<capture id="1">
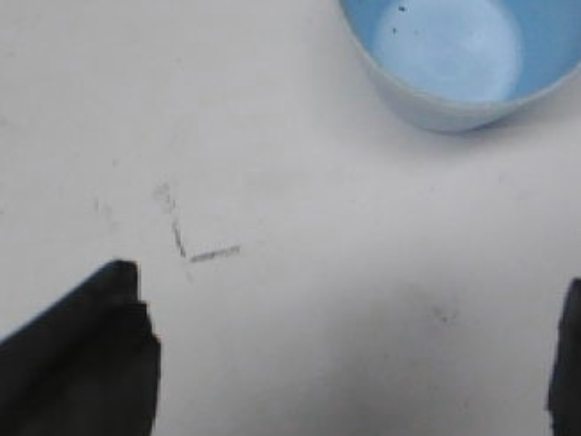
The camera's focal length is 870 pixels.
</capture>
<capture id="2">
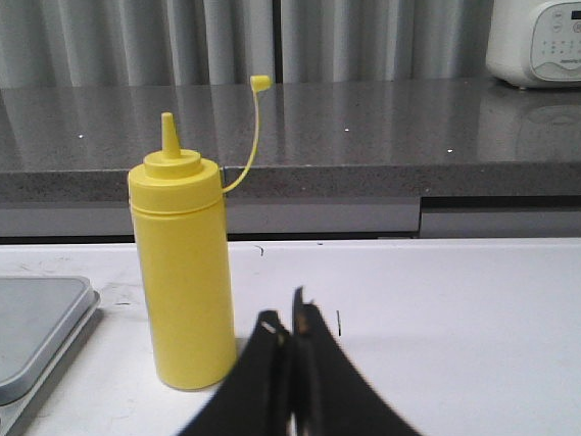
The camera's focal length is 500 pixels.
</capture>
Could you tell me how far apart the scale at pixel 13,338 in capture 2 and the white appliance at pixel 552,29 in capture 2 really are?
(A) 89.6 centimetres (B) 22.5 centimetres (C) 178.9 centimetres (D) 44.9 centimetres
(A) 89.6 centimetres
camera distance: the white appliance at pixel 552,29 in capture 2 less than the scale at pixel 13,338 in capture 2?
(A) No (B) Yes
(A) No
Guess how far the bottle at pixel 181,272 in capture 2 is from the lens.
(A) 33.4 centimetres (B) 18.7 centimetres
(A) 33.4 centimetres
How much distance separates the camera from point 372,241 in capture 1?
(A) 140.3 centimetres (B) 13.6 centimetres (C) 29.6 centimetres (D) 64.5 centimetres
(C) 29.6 centimetres
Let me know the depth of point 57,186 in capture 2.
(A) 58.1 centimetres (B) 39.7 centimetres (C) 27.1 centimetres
(A) 58.1 centimetres
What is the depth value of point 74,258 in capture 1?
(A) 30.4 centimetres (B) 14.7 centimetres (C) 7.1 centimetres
(A) 30.4 centimetres
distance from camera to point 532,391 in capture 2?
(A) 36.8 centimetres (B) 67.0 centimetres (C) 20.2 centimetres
(A) 36.8 centimetres
